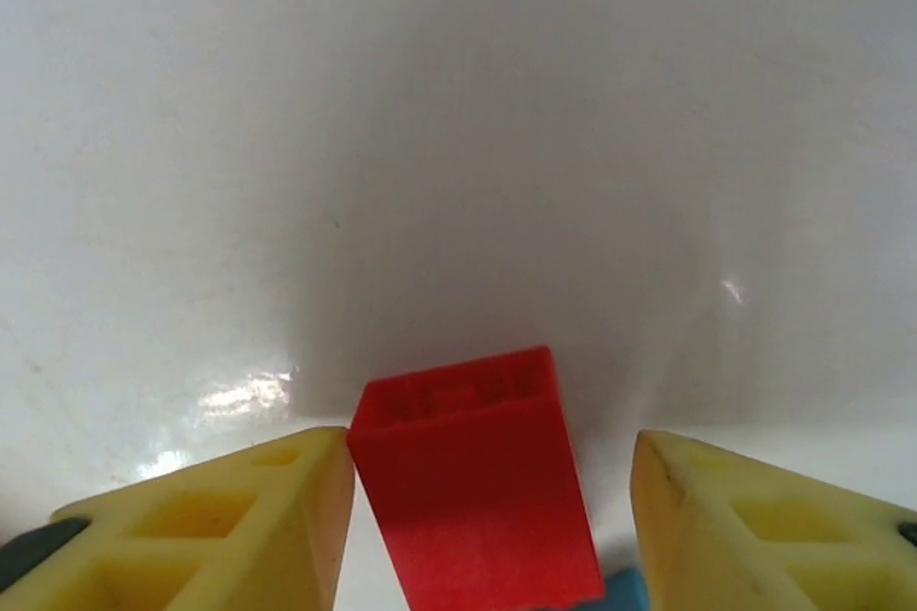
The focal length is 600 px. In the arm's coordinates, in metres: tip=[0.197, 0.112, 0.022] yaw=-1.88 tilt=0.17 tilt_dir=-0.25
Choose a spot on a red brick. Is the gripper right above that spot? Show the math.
Red brick: at (478, 489)
Spot straight below the gripper: (495, 458)
Offset right in the picture ≈ -0.003 m
Offset up in the picture ≈ 0.000 m
Picture right, in the arm's axes = (cos(yaw), sin(yaw)) = (cos(-1.88), sin(-1.88)) = (-0.304, -0.953)
Picture up, in the arm's axes = (-sin(yaw), cos(yaw)) = (0.953, -0.304)
Move = offset right × picture right + offset up × picture up = -0.003 × (-0.304, -0.953) + 0.000 × (0.953, -0.304) = (0.001, 0.003) m
Target = tip + move = (0.197, 0.112) + (0.001, 0.003) = (0.198, 0.115) m
Distance to move = √(0.001² + 0.003²) = 0.003 m
Lined up (within 0.02 m)? 0.003 < 0.02, so yes
